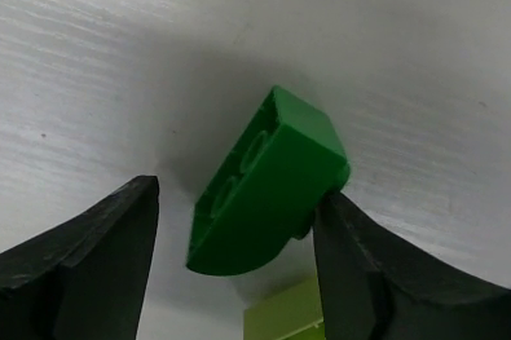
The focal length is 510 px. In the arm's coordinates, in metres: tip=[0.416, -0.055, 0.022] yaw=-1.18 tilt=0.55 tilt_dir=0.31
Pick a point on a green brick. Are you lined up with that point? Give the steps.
Green brick: pixel (287, 159)
Going straight down, the gripper lands at: (231, 192)
Gap right in the picture: about 0.014 m
Gap up in the picture: about 0.019 m
Picture right, in the arm's axes = (cos(yaw), sin(yaw)) = (cos(-1.18), sin(-1.18)) = (0.381, -0.925)
Picture up, in the arm's axes = (-sin(yaw), cos(yaw)) = (0.925, 0.381)
Move = gap right * picture right + gap up * picture up = 0.014 * (0.381, -0.925) + 0.019 * (0.925, 0.381) = (0.023, -0.006) m
Goal = tip + move = (0.416, -0.055) + (0.023, -0.006) = (0.439, -0.061) m
Distance to move = sqrt(0.023^2 + (-0.006)^2) = 0.024 m
Lined up (within 0.02 m)? 0.024 >= 0.02, so no
